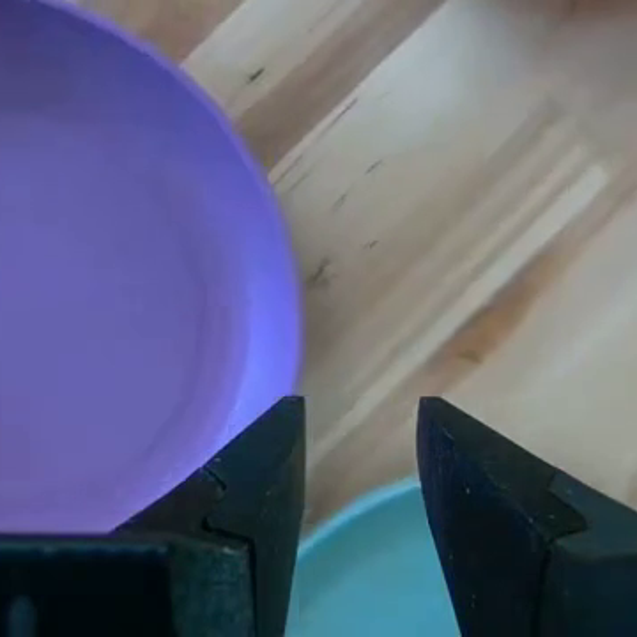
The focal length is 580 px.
Would the hand remain short of the mint green plate located at (x=358, y=565) following a 20cm forward move along its axis? Answer yes or no. -> no
